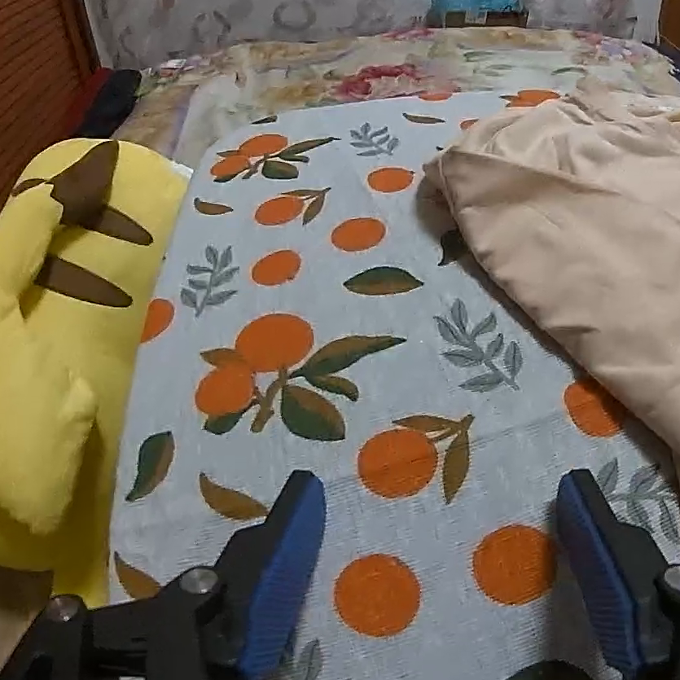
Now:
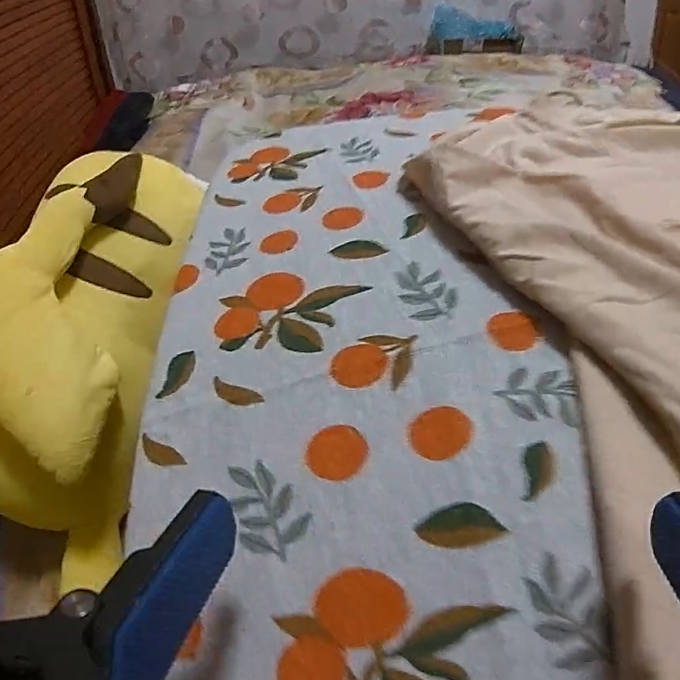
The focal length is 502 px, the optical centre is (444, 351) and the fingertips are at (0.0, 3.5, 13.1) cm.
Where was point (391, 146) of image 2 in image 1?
[413, 135]
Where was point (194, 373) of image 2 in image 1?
[173, 465]
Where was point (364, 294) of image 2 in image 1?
[396, 350]
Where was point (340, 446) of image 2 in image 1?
[381, 586]
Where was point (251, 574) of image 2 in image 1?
out of view
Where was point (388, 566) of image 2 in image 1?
out of view
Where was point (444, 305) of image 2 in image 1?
[505, 369]
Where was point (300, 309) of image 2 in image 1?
[309, 371]
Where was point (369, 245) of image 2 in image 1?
[396, 274]
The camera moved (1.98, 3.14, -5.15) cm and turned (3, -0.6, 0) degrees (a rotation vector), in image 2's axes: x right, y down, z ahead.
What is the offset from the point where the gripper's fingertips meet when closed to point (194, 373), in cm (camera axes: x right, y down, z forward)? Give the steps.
Match in image 1: (173, 465)
Lens distortion: too large to triangulate
Depth by eye: about 17.8 cm
Right of the camera: about -9.7 cm
Down from the camera: about 0.9 cm
Offset = (right, down, depth) - fingertips = (-9.7, 0.9, 17.8) - (0.0, 3.5, 13.1) = (-9.7, -2.6, 4.7) cm
Between the fingers? no
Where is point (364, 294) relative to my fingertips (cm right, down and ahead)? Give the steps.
Match in image 1: (396, 350)
Lens distortion: small
With the camera's turn undone = (396, 350) rotated by (-3, 0.6, 0) degrees = (401, 376)
Disparity in y = 376 - 294 = 82 px
Pixels from centre = 376 - 351 = 25 px
Depth = (focal length * move down - pixels from centre * move ahead) / disparity = (502 * 3.14 - 25 * (-5.15)) / 82 = (1576.28 - (-128.75)) / 82 = 1705.03 / 82 = 20.8 cm
Right of the camera = (x - centre x) * depth / focal length = (364 - 444) * 20.8 / 502 = -3.3 cm
Down from the camera = (y - centre y) * depth / focal length = (294 - 351) * 20.8 / 502 = -2.4 cm
Offset = (right, down, depth) - fingertips = (-3.3, -2.4, 20.8) - (0.0, 3.5, 13.1) = (-3.3, -5.9, 7.7) cm
Between the fingers? no
